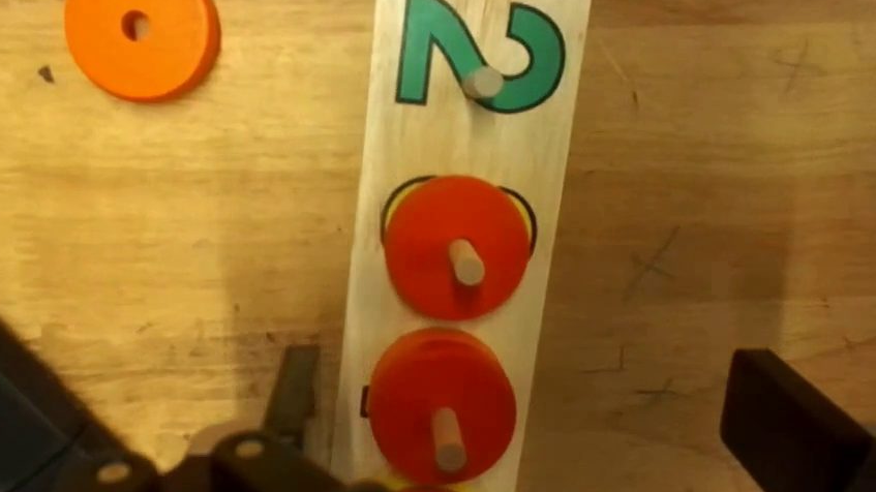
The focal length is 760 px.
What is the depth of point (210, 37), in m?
0.190
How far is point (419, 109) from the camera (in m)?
0.192
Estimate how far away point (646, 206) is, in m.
0.212
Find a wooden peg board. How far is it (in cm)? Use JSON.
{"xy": [515, 145], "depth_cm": 19.5}
